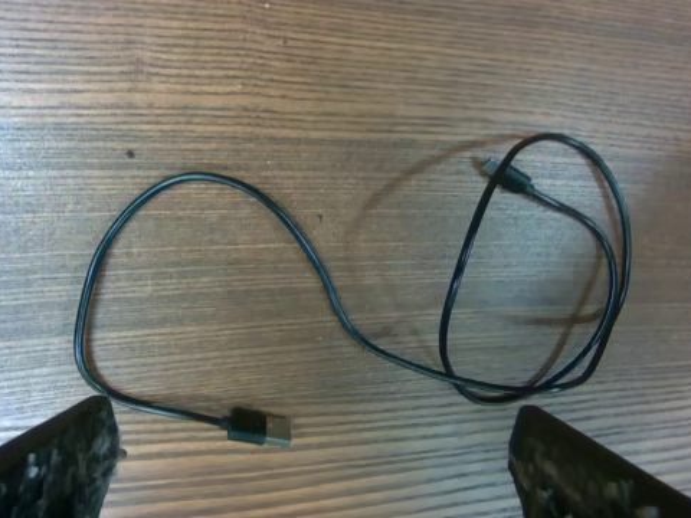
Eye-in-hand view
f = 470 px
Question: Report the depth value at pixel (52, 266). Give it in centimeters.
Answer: 17.7 cm

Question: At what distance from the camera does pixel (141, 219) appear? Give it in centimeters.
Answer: 18.3 cm

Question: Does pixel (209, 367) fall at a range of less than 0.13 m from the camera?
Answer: no

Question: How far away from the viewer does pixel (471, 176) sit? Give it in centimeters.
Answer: 22.1 cm

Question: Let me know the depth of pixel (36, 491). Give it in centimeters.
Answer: 6.7 cm

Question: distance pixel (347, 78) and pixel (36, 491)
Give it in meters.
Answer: 0.177 m

